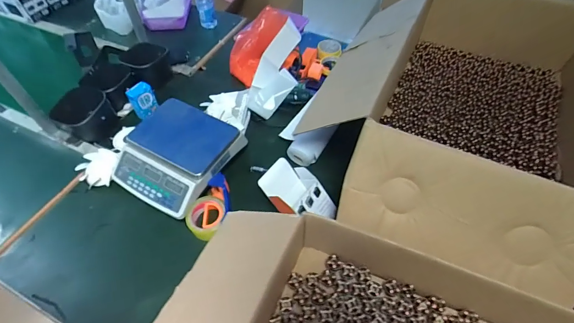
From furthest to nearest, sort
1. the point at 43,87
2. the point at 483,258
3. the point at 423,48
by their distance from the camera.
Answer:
the point at 43,87 → the point at 423,48 → the point at 483,258

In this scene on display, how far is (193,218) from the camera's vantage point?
0.776 m

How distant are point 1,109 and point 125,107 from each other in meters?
0.453

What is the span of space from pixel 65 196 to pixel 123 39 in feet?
2.631

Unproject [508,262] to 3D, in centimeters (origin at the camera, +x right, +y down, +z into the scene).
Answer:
(39.6, 18.2, 56.1)

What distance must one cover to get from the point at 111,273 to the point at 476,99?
1.077 metres

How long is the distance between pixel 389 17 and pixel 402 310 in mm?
829

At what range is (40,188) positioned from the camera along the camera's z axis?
87.1 cm

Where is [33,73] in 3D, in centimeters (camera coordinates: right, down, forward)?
(-129.3, -45.1, 160.2)

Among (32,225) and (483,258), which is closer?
(483,258)

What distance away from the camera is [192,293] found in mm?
532

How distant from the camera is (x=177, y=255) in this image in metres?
0.737

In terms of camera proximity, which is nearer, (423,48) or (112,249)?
(112,249)

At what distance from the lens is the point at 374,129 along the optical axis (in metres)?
0.586

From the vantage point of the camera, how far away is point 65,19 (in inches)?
59.88

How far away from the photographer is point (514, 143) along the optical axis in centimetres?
80.7

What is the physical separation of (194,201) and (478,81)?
90.1cm

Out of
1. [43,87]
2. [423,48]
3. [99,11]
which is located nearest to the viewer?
[423,48]

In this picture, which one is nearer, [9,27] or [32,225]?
[32,225]

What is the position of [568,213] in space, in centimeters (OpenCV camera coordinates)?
(46.3, 8.6, 51.6)

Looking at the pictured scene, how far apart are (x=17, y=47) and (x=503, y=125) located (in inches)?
86.08

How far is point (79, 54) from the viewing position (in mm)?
1139

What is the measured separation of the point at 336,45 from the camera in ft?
3.817
